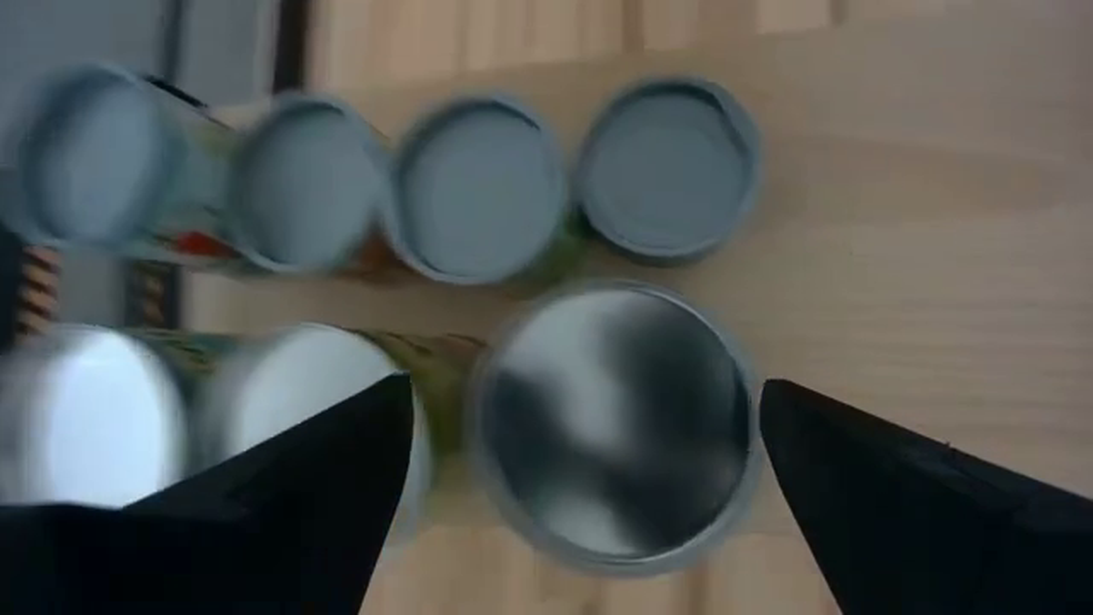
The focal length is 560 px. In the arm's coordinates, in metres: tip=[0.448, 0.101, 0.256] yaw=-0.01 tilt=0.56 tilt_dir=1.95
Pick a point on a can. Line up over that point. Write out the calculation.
Can: at (123, 147)
Spot straight below the gripper: (612, 408)
Offset right in the image ≈ -0.164 m
Offset up in the image ≈ 0.086 m
Image right, in the arm's axes = (cos(yaw), sin(yaw)) = (cos(-0.01), sin(-0.01)) = (1.000, -0.010)
Image up, in the arm's axes = (-sin(yaw), cos(yaw)) = (0.010, 1.000)
Move = offset right · image right + offset up · image up = -0.164 · (1.000, -0.010) + 0.086 · (0.010, 1.000) = (-0.163, 0.088) m
Goal = tip + move = (0.448, 0.101) + (-0.163, 0.088) = (0.285, 0.189) m
Length of the move = √((-0.163)² + 0.088²) = 0.185 m
Already lined up (within 0.02 m)? 0.185 ≥ 0.02, so no
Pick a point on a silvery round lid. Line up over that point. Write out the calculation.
Silvery round lid: at (475, 216)
Spot straight below the gripper: (612, 408)
Offset right in the image ≈ -0.049 m
Offset up in the image ≈ 0.062 m
Image right, in the arm's axes = (cos(yaw), sin(yaw)) = (cos(-0.01), sin(-0.01)) = (1.000, -0.010)
Image up, in the arm's axes = (-sin(yaw), cos(yaw)) = (0.010, 1.000)
Move = offset right · image right + offset up · image up = -0.049 · (1.000, -0.010) + 0.062 · (0.010, 1.000) = (-0.048, 0.062) m
Goal = tip + move = (0.448, 0.101) + (-0.048, 0.062) = (0.400, 0.163) m
Length of the move = √((-0.048)² + 0.062²) = 0.078 m
Already lined up (within 0.02 m)? 0.078 ≥ 0.02, so no
